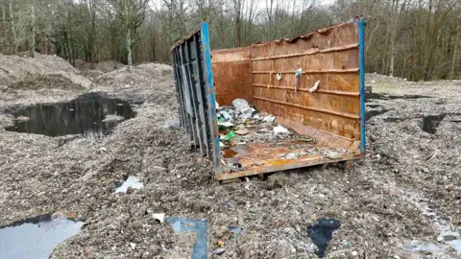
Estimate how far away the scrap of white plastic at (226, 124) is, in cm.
739.5
